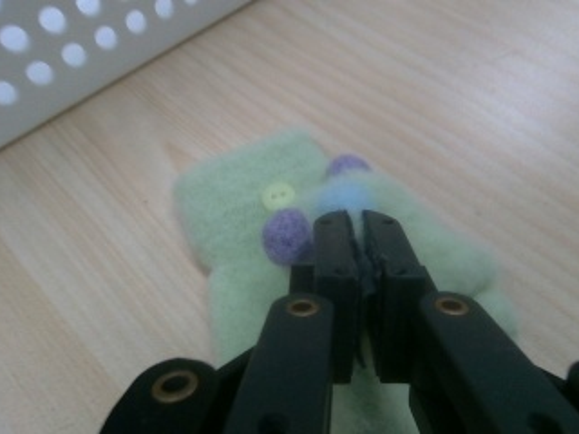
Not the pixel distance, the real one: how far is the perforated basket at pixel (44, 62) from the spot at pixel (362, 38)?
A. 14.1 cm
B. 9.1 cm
A.
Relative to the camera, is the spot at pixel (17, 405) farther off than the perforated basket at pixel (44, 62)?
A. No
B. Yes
A.
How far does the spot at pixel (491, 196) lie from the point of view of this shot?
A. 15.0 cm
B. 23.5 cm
A.
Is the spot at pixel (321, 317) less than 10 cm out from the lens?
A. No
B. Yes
B.
